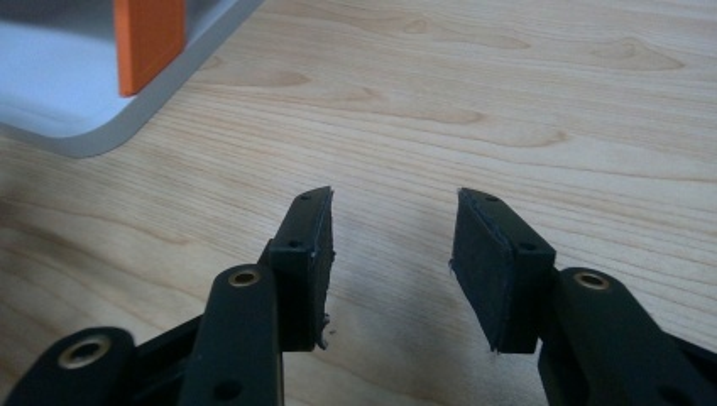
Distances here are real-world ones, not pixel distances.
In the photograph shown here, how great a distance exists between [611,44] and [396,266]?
0.524 ft

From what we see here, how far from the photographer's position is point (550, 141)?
14.7 centimetres

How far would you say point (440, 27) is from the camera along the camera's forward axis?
0.643 feet

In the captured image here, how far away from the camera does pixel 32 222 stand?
5.53 inches

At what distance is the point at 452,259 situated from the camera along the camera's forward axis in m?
0.12

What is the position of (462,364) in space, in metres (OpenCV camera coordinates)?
(0.030, 0.046, 0.104)

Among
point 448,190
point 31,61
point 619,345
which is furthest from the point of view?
point 31,61

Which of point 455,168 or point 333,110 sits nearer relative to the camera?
point 455,168

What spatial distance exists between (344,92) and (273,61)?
0.149 feet

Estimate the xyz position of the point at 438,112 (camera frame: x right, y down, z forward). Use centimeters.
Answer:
(3.5, -3.9, 16.1)

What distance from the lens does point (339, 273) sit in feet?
0.40

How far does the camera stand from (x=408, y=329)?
0.11 meters

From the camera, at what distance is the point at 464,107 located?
161 millimetres

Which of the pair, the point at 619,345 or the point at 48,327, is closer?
the point at 619,345

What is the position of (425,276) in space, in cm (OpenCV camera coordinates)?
(2.2, 2.4, 11.9)

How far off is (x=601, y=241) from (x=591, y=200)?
1.6 centimetres

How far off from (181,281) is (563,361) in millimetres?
113

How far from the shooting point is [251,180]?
0.15 meters

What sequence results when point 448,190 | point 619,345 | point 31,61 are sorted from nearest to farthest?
1. point 619,345
2. point 448,190
3. point 31,61

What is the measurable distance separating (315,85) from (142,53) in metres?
0.07

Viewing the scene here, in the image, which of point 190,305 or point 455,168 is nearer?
point 190,305

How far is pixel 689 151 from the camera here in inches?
5.54

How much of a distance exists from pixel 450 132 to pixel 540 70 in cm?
6.1
